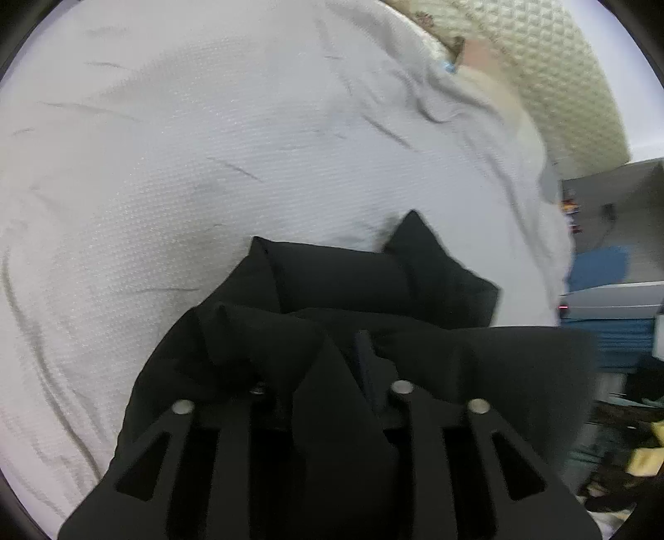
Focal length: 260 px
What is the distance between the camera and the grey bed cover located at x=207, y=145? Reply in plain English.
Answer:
Roughly 7.4 inches.
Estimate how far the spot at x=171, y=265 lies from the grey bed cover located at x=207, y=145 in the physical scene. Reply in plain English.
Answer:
Close to 4.3 inches.
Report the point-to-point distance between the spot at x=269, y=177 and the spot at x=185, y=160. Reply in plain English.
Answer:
About 3.1 inches apart.
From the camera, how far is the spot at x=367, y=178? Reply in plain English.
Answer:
Maybe 10.6 inches.
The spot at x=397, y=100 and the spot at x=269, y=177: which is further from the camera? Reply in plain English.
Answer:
Probably the spot at x=397, y=100.
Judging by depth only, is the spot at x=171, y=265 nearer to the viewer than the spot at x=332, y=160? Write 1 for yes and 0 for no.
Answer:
1
